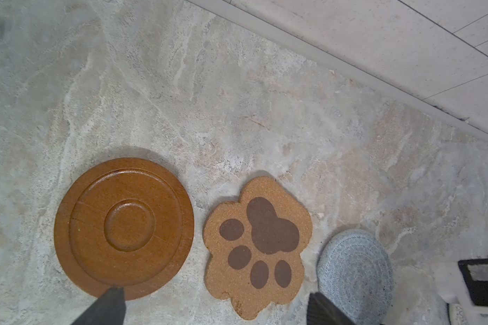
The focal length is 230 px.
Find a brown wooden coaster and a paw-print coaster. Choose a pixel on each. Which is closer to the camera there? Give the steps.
Brown wooden coaster: at (124, 218), depth ≈ 19.9 cm
Paw-print coaster: at (259, 229), depth ≈ 23.7 cm
Compare the depths: 19.9 < 23.7
Closer to the camera: brown wooden coaster
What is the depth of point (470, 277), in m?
0.199
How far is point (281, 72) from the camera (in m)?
0.273
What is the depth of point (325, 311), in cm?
8.0
